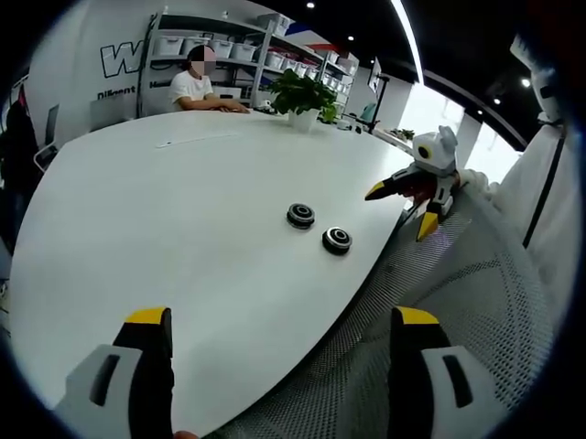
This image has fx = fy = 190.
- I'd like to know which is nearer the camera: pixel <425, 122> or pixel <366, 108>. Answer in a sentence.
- When pixel <425, 122> and pixel <366, 108> are compared by distance to the camera, the closer is pixel <366, 108>.
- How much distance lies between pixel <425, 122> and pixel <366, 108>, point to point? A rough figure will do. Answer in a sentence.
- The direct distance between pixel <425, 122> and pixel <366, 108> works out to 371 cm.
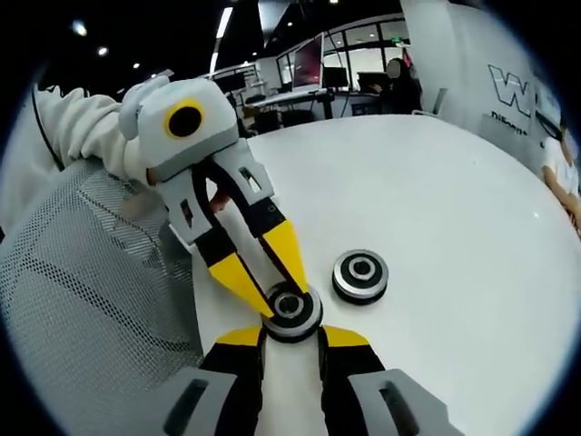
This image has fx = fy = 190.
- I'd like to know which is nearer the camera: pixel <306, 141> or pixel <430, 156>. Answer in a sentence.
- When pixel <306, 141> and pixel <430, 156> are compared by distance to the camera, the closer is pixel <430, 156>.
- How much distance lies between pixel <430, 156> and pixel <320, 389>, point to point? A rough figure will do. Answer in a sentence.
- The direct distance between pixel <430, 156> and pixel <320, 389> works out to 42 cm.
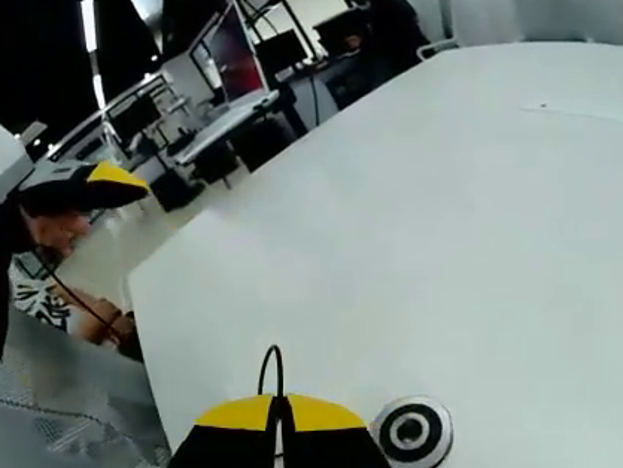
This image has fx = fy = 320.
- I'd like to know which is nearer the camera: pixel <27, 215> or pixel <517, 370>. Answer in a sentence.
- When pixel <27, 215> and pixel <517, 370> are compared by distance to the camera, the closer is pixel <517, 370>.
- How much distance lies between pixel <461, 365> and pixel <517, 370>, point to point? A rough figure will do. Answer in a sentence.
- The direct distance between pixel <461, 365> and pixel <517, 370> works out to 4 cm.
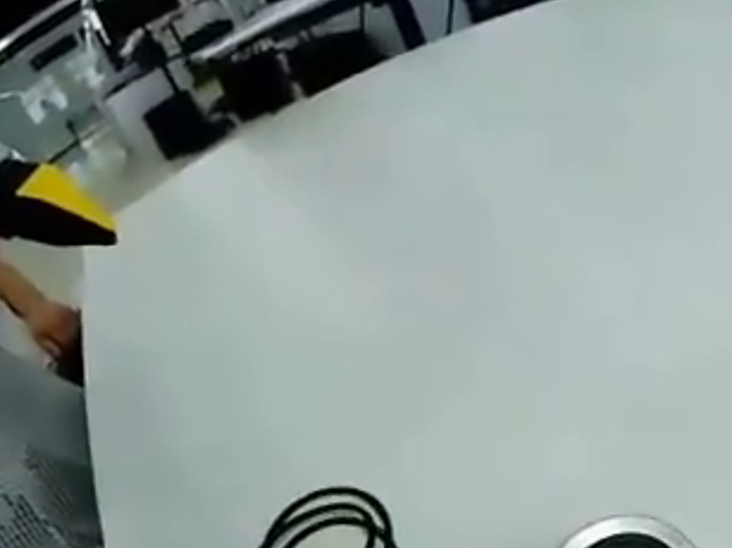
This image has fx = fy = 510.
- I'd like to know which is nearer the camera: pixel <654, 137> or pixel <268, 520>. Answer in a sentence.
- When pixel <654, 137> and pixel <268, 520> are compared by distance to the camera, the closer is pixel <268, 520>.
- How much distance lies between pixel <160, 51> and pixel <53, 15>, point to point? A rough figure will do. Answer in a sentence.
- The direct distance between pixel <160, 51> and pixel <53, 15> works out to 182 cm.
